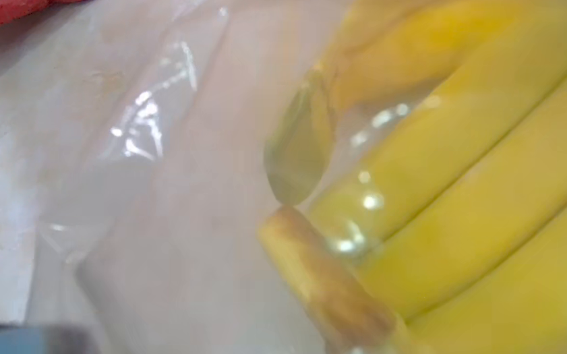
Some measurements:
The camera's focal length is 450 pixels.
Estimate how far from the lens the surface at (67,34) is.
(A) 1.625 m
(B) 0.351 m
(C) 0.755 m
(B) 0.351 m
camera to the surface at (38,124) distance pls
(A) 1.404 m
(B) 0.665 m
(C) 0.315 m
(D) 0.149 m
(C) 0.315 m
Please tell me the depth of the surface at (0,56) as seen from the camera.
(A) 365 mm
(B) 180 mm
(A) 365 mm
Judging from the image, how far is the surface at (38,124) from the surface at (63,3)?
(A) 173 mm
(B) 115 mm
(B) 115 mm
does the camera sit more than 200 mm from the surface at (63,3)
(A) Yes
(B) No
(A) Yes
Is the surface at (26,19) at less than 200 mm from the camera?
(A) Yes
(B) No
(B) No
